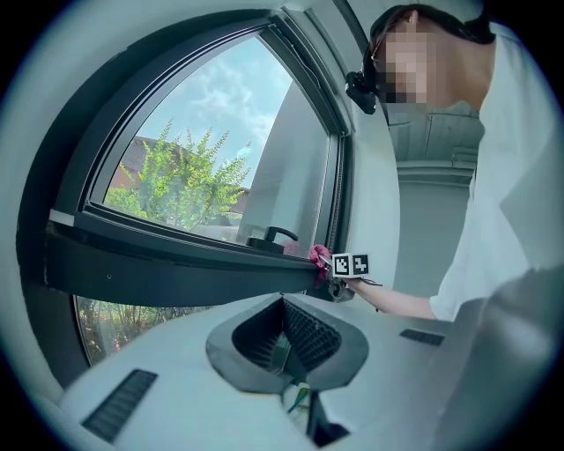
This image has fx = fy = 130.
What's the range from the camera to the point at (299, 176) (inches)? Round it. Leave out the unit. 20
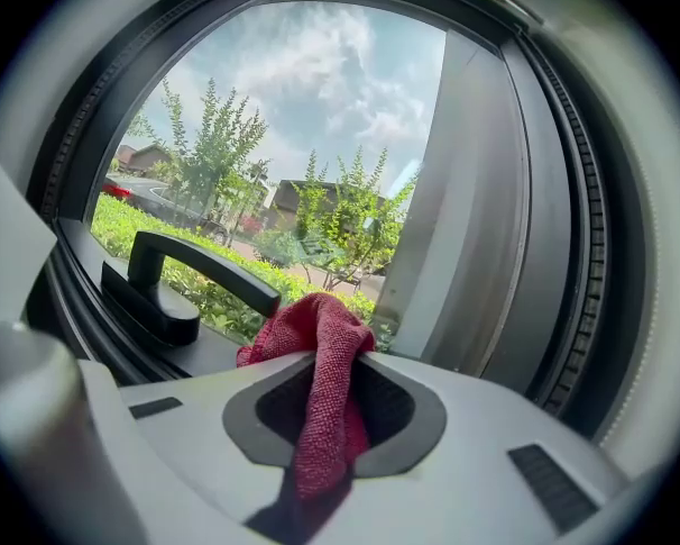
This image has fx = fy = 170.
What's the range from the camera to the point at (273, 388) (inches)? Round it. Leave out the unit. 2
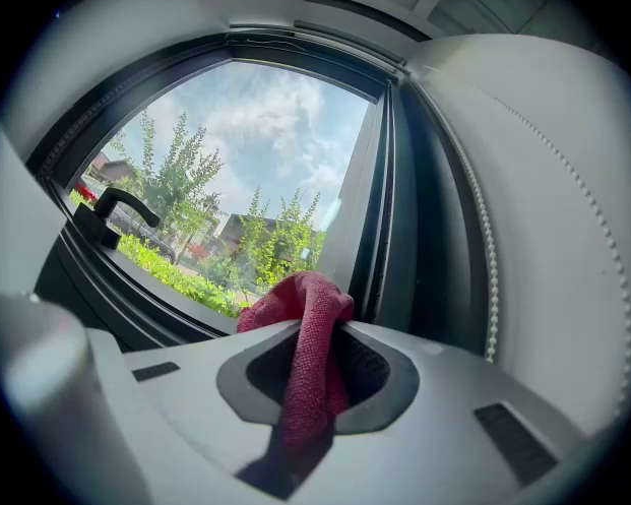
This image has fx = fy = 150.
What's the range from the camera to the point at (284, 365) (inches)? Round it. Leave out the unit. 3
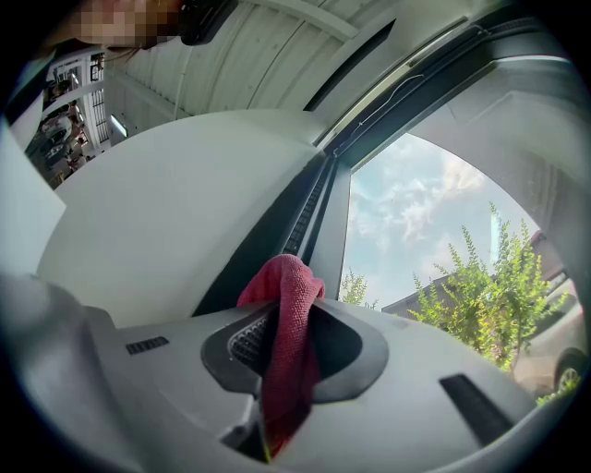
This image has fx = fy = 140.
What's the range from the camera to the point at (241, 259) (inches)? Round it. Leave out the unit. 6
